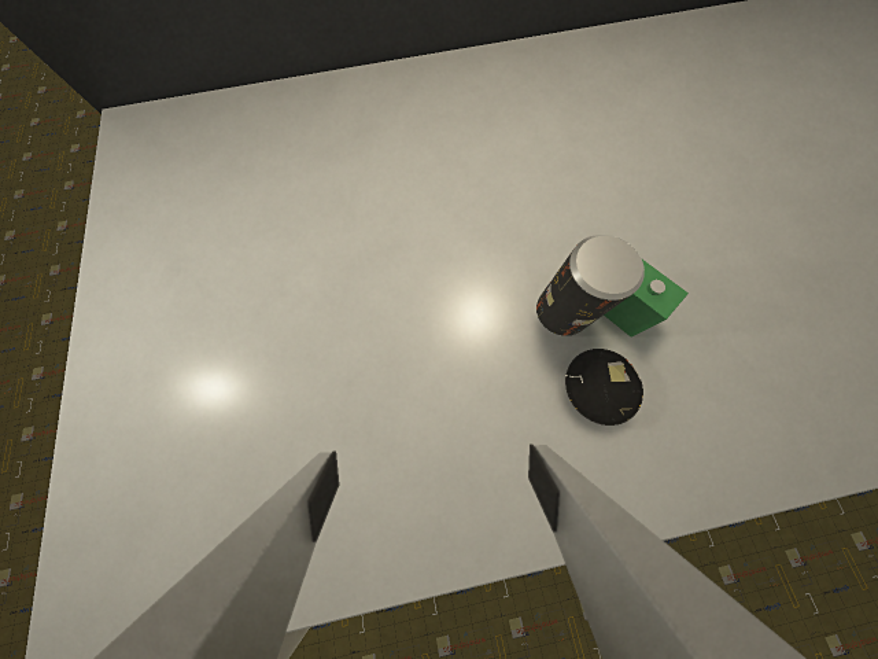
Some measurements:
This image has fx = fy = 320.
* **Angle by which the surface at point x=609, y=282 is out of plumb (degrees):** 90
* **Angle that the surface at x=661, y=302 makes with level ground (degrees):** 1
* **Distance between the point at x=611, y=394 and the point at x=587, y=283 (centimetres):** 15.9
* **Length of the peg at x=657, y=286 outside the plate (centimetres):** 0.7
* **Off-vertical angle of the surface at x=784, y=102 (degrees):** 90
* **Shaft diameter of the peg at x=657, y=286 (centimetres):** 1.5
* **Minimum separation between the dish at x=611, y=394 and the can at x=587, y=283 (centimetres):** 2.4
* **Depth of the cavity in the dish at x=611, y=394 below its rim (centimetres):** 1.3
